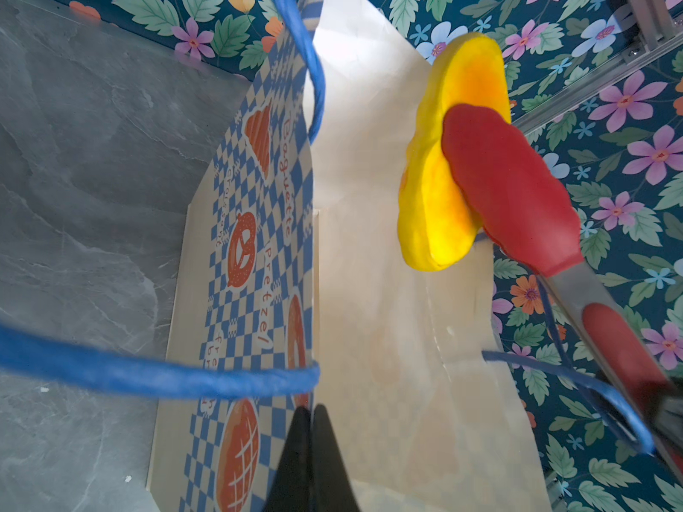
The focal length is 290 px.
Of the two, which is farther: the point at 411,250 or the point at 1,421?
the point at 1,421

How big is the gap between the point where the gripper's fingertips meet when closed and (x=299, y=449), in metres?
0.022

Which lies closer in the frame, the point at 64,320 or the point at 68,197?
the point at 64,320

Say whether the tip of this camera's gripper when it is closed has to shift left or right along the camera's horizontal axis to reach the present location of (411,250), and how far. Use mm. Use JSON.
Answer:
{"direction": "right", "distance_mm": 49}

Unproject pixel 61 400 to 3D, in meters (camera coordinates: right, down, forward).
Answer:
(-0.247, 0.119, 0.225)

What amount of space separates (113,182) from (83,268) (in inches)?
3.81

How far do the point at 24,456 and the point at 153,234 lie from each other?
0.685 ft

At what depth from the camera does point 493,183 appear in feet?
0.485

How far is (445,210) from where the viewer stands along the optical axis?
0.538ft

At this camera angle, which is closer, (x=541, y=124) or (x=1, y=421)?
(x=1, y=421)

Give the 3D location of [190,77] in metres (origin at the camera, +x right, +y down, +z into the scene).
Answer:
(-0.224, -0.247, 0.402)

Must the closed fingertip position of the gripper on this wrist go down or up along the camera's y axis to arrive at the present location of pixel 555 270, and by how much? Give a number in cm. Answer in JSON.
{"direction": "up", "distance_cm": 4.5}

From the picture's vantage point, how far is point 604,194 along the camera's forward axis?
638mm

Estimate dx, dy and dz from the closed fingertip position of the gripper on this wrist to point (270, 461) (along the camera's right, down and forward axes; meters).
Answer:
(-0.015, 0.016, 0.005)

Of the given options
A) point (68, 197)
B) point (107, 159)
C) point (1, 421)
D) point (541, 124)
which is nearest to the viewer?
point (1, 421)

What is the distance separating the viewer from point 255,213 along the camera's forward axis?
0.464ft

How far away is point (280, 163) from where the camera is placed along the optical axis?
0.395 ft

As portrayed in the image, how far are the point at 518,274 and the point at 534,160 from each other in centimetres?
69.8

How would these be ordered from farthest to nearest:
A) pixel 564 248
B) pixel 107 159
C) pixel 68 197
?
pixel 107 159
pixel 68 197
pixel 564 248

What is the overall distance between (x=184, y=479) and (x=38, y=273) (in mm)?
228

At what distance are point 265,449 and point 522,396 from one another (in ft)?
2.707

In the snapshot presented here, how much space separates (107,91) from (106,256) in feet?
0.653

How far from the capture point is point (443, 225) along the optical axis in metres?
0.164

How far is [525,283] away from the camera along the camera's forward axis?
74.1 cm

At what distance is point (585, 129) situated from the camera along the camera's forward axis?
0.665m

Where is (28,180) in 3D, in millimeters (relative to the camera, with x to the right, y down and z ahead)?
(-311, -71, 253)

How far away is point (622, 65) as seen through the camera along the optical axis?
0.608 metres
